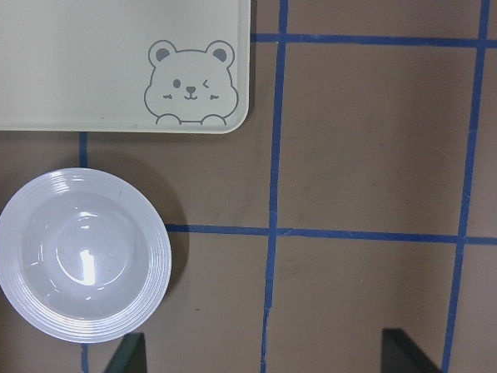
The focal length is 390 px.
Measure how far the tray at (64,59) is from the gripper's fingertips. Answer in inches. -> About 17.6 in.
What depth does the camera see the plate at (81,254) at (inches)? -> About 20.0 in.
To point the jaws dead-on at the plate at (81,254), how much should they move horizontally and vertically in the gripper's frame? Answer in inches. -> Left: 8.3 in, down: 2.0 in.
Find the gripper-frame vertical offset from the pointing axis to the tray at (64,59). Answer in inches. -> Up: 7.6 in.
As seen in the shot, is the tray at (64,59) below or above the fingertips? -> Above.
